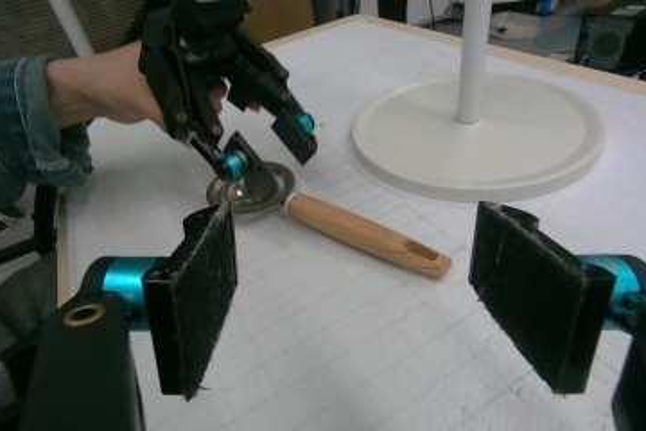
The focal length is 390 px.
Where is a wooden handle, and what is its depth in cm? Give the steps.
Location: (334, 219)
Endpoints: (287, 199), (446, 270)
Apparent span = √((446 − 287)² + (270 − 199)²) = 174 px
Actual span ≈ 12.0 cm
Depth = focal length × actual span ÷ apparent span = 390 × 12.0 ÷ 174 = 26.9 cm
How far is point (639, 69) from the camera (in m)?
1.36
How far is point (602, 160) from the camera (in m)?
0.29
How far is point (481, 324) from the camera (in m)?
0.21
